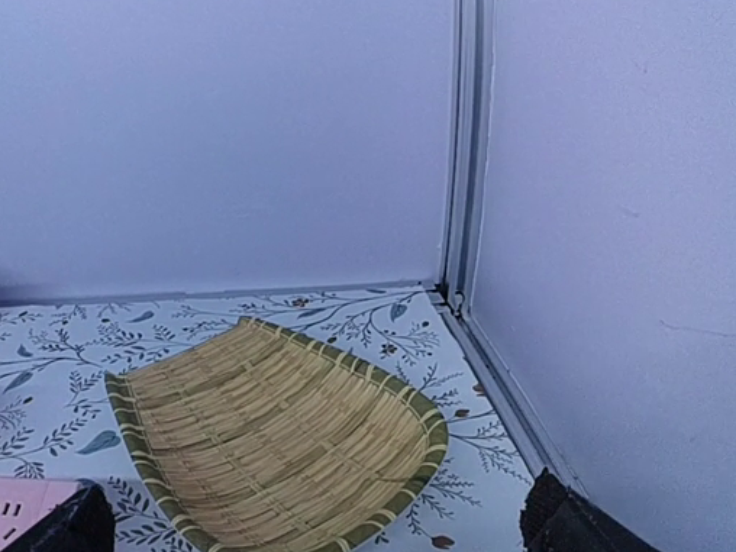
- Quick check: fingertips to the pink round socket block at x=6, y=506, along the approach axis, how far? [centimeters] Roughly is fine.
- around 6 cm
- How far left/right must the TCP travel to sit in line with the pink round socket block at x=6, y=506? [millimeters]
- left by 144 mm
